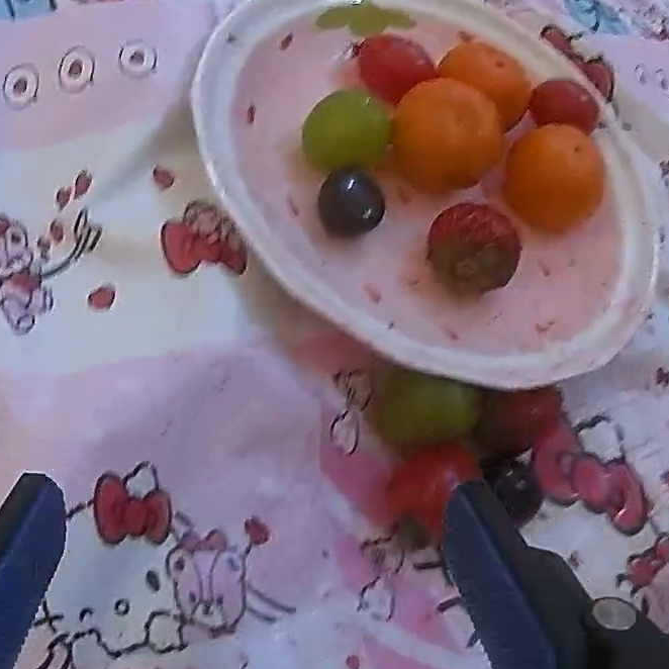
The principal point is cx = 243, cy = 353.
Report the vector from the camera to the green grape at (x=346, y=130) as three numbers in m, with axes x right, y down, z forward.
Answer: (0.034, -0.070, 0.215)
